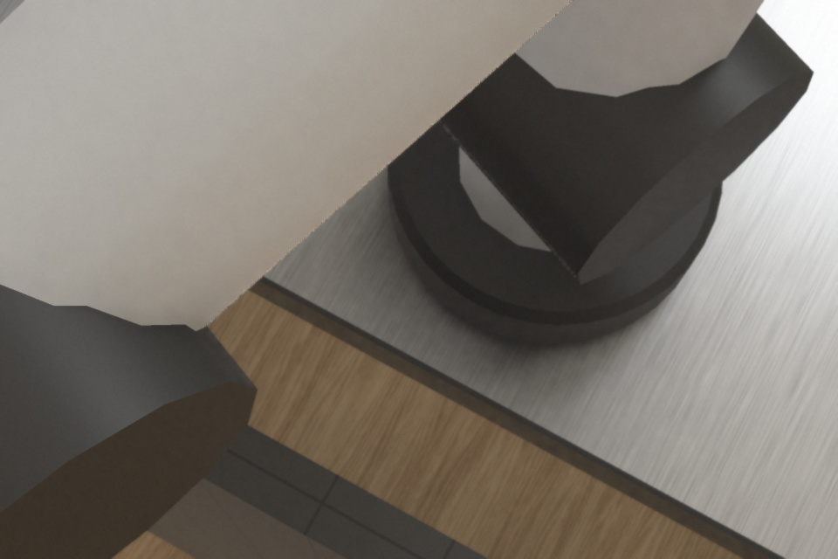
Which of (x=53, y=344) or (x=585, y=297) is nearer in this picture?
(x=53, y=344)

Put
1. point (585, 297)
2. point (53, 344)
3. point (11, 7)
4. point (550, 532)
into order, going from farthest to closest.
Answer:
point (550, 532)
point (11, 7)
point (585, 297)
point (53, 344)

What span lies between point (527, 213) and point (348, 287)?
0.442 feet

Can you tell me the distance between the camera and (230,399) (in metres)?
0.30

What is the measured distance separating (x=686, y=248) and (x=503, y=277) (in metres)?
0.07

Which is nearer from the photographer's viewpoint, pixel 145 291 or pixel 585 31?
pixel 145 291

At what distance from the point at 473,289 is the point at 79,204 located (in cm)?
27.4

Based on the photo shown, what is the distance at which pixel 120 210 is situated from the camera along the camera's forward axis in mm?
271

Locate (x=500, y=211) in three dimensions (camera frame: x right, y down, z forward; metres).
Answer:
(0.029, -0.024, 0.518)

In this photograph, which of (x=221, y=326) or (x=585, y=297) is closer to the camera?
(x=585, y=297)

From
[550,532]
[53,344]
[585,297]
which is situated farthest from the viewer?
[550,532]

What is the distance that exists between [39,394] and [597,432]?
0.32m

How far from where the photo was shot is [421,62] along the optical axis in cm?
27.3

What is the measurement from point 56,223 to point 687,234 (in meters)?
0.31

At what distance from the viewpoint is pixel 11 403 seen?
263 mm

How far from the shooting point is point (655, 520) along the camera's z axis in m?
1.22

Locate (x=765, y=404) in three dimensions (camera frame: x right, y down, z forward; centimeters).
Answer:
(13.0, 4.7, 55.6)

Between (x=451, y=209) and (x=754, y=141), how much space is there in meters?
0.12

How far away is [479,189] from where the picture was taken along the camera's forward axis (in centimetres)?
51.9

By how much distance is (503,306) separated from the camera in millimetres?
531

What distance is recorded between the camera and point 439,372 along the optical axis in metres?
0.56

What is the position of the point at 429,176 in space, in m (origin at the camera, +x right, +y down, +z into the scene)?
(0.004, -0.038, 0.543)

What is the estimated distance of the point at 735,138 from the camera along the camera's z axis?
0.44 m
